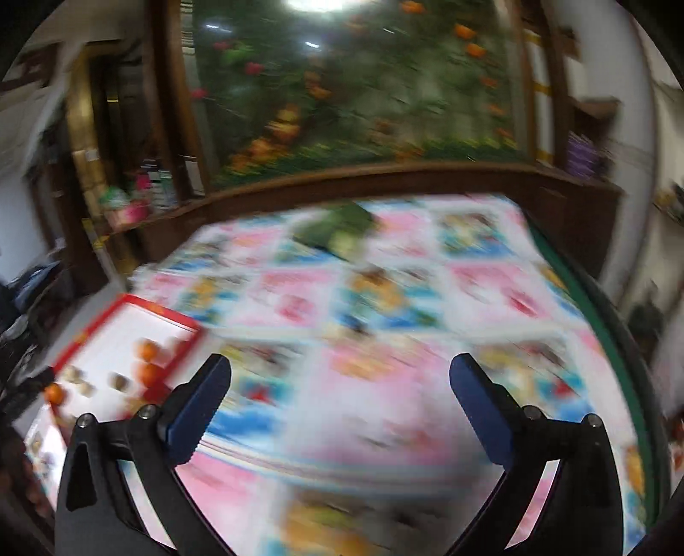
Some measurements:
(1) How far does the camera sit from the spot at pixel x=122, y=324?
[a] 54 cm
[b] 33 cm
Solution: b
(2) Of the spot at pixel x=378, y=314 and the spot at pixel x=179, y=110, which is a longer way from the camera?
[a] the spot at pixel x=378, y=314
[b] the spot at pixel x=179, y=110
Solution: b
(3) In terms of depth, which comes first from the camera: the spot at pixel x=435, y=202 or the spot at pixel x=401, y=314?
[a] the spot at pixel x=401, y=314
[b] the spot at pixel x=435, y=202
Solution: a
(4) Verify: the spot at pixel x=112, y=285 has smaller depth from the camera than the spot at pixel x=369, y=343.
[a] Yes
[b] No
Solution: b
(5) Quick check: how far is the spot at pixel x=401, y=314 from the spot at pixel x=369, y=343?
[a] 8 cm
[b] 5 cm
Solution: b
